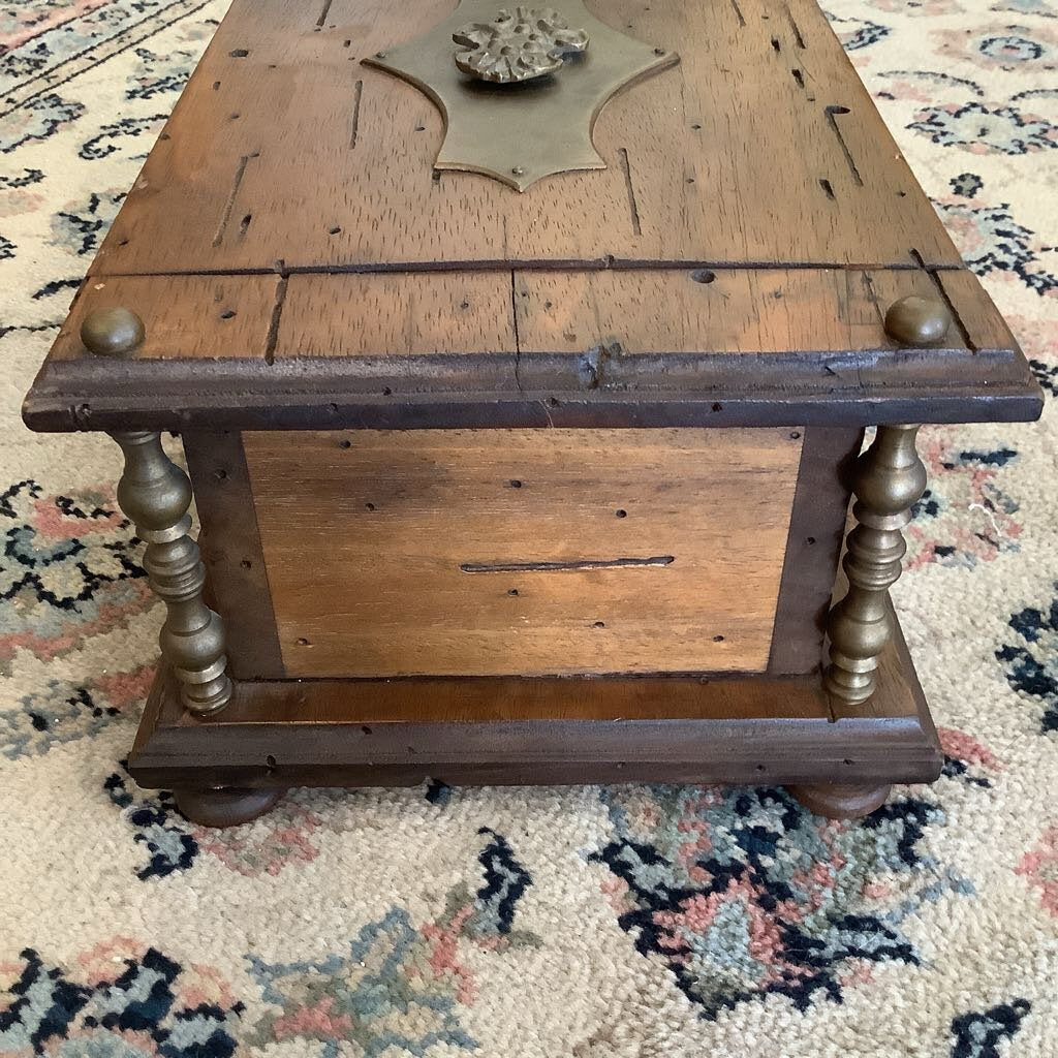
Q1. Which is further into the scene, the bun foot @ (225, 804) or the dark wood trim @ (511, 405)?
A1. The bun foot is the farther one.

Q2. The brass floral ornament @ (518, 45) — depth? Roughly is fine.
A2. Estimated at 53 cm.

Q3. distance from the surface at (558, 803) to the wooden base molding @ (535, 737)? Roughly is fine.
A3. Best guess: 3 cm.

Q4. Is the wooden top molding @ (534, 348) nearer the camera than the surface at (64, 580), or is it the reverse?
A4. The wooden top molding @ (534, 348) is in front.

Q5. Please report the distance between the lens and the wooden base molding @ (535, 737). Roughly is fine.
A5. It's roughly 49 cm from the lens.

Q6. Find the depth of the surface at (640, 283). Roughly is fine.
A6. 44 cm from the camera.

